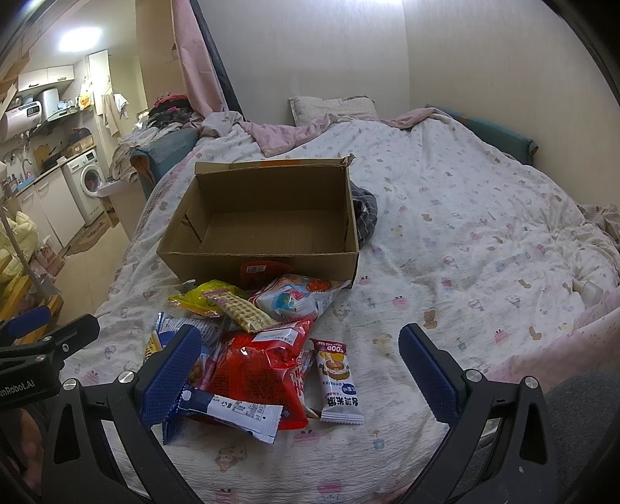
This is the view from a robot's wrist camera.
Report the depth value at the cardboard box at (267,217). Measure in inches. Number only. 18.0
Tell me if the point at (483,294) is farther away than the point at (207,216). (Y/N) N
How far off is the point at (430,179) from whoever took this picture, in inches? Number only. 22.7
